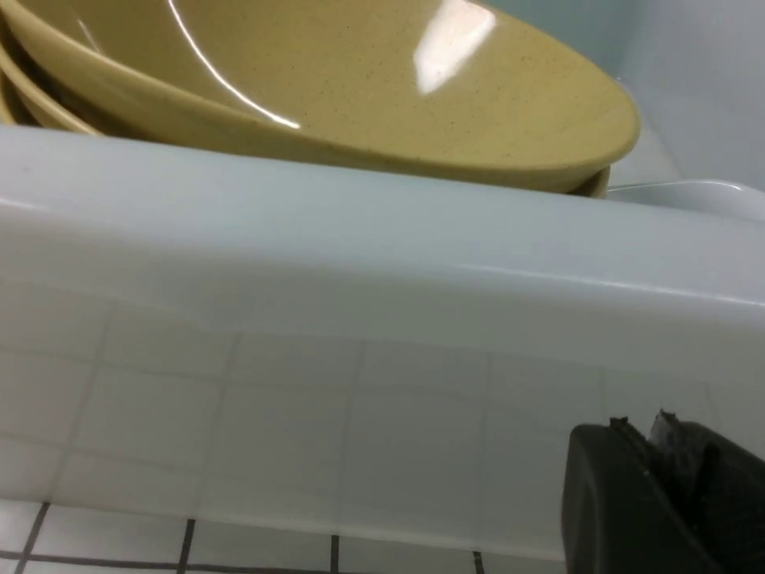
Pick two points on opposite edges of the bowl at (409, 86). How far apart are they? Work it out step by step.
Physical size ≈ 19.9 cm
Edge pixels: (16, 36), (636, 111)
Size in pixels = √((636 - 16)² + (111 - 36)²) = 625 px
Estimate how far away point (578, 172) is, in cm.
19.7
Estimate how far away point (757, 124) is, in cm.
40.5
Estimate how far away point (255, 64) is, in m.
0.335
